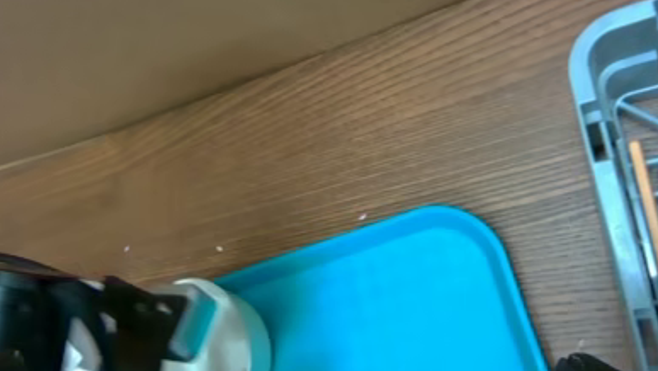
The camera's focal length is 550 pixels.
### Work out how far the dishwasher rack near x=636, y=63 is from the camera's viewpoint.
Close to 11.8 inches.

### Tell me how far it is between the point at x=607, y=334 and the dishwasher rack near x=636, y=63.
About 6.1 inches apart.

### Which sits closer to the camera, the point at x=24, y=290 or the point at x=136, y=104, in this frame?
The point at x=24, y=290 is nearer the lens.

